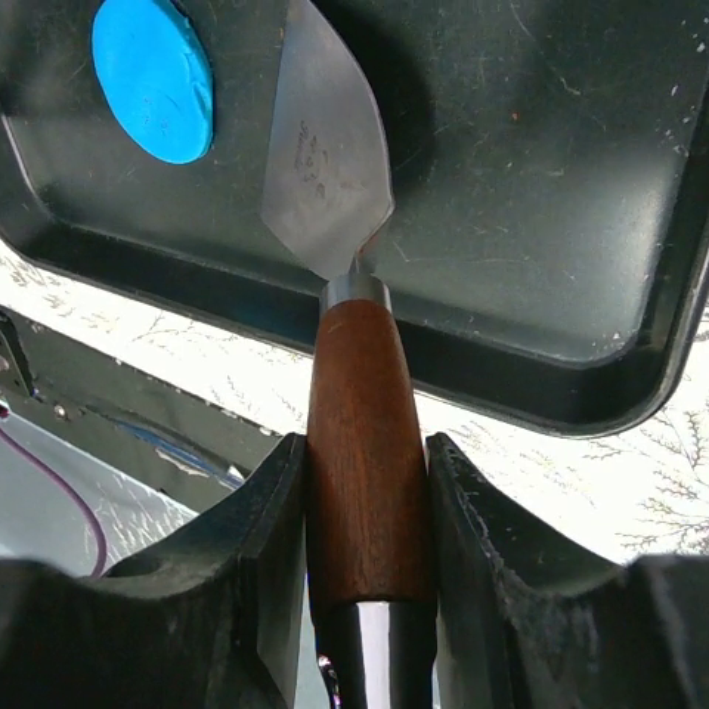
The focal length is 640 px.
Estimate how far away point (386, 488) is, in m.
0.119
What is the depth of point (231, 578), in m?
0.065
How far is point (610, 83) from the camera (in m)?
0.175
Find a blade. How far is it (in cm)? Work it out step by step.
Location: (328, 180)
Opposite edges: (318, 274), (347, 48)
Span in pixels = √((347 − 318)² + (274 − 48)²) = 228 px
True span ≈ 7.9 cm
Distance from the camera = focal length × true span / span in pixels = 640 × 7.9 / 228 = 22.2 cm
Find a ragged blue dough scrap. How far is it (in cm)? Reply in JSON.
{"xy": [151, 62], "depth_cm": 24.2}
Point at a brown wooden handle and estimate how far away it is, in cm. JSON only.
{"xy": [368, 498], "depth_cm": 11.7}
